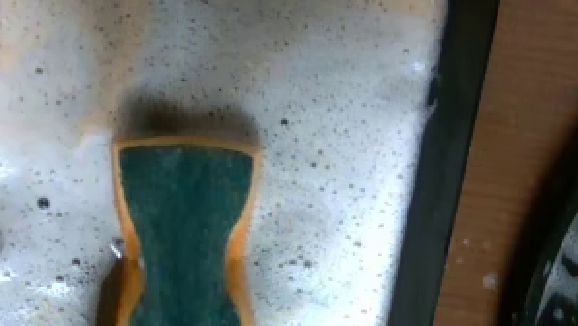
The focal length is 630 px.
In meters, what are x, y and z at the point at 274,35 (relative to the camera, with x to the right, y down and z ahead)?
(-0.006, -0.049, 0.252)

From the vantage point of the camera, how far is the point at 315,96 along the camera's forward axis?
0.254 m

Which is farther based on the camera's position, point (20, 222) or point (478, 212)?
point (478, 212)

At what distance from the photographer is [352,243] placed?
25.7cm

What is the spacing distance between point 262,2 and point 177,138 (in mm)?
65

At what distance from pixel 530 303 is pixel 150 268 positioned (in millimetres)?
161

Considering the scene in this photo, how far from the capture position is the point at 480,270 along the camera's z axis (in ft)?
0.913

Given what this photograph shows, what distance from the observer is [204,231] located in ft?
0.731

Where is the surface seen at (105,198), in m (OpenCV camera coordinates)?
(-0.071, 0.014, 0.241)

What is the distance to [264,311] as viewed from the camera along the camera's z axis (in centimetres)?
25.1

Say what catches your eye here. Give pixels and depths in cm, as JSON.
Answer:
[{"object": "pan", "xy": [417, 257], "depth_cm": 26.1}, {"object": "sponge", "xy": [183, 262], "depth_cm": 22.2}]

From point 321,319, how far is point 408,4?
0.426 ft

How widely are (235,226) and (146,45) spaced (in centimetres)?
7.7

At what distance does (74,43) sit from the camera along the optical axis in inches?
9.37

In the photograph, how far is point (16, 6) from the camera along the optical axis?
0.233 metres

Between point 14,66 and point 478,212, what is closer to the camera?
point 14,66

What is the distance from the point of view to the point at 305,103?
25.4cm
